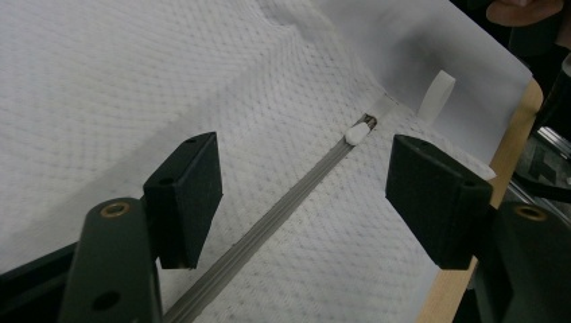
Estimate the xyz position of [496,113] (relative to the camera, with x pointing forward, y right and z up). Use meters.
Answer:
(0.262, 0.191, 0.044)

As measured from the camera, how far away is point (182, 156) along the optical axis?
0.089 meters

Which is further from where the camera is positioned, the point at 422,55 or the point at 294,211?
the point at 422,55

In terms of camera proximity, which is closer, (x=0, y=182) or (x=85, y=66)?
(x=0, y=182)

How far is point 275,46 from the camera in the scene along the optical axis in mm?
210

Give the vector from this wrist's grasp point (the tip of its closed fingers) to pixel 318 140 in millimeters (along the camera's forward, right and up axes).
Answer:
(76, 11, 16)

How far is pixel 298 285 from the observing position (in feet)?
0.479

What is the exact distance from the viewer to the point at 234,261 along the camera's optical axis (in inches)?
5.59

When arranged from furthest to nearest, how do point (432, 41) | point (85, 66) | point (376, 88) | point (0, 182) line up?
point (432, 41) → point (376, 88) → point (85, 66) → point (0, 182)

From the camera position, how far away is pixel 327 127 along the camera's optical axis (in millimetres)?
195

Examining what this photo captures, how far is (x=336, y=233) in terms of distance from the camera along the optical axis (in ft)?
0.539

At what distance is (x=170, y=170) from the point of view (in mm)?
82

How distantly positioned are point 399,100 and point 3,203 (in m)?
0.243

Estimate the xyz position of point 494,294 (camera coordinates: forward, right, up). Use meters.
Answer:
(0.065, 0.047, -0.030)

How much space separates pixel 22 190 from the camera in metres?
0.127

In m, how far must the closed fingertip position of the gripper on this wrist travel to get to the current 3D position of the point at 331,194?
0.067

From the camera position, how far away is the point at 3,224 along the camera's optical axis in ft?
0.395

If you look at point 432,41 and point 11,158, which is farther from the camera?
point 432,41

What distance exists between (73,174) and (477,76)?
13.03 inches

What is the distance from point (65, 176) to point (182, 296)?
3.06 inches

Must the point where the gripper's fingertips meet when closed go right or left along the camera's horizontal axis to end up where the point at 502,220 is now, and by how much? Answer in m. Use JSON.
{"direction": "right", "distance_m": 0.041}

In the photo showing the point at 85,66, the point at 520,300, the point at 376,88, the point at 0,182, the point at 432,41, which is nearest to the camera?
the point at 520,300

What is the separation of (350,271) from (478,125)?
0.593 ft

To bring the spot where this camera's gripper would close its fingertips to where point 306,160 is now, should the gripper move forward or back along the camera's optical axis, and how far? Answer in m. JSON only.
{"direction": "forward", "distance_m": 0.067}

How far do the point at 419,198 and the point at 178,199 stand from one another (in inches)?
2.84

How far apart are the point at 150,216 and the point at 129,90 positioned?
0.114 metres

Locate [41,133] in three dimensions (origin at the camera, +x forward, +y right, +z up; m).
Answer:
(0.139, -0.118, 0.013)
